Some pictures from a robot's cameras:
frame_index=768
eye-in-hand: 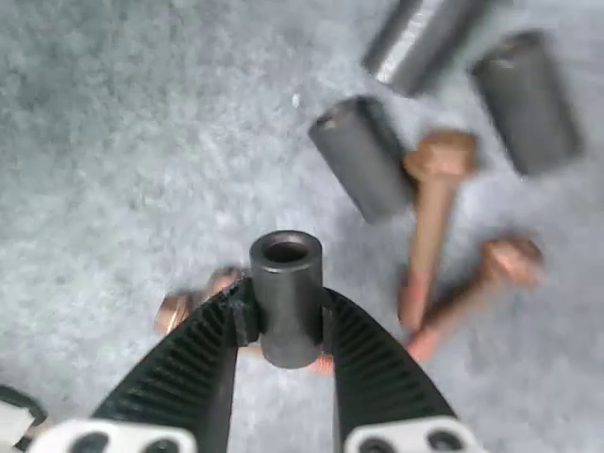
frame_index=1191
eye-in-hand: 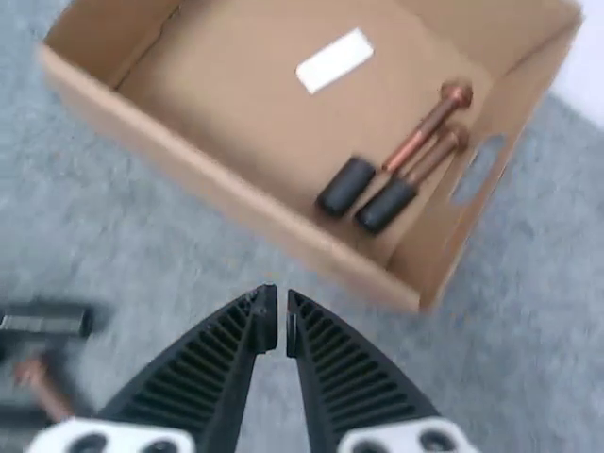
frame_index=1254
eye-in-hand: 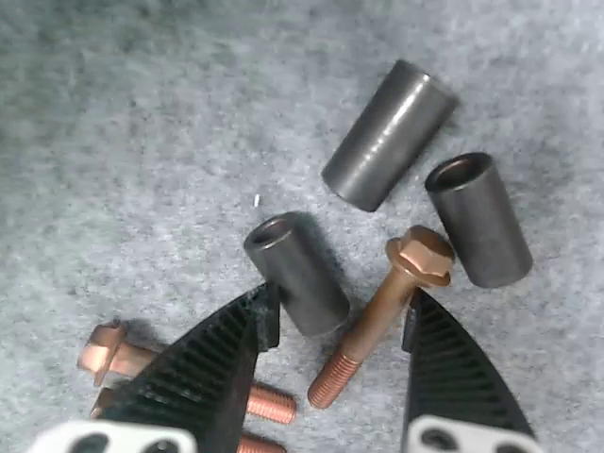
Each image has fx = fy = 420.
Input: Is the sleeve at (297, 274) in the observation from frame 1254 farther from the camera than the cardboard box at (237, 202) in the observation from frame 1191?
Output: No.
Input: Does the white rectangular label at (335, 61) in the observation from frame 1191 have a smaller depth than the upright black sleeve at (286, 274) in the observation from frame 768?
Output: No.
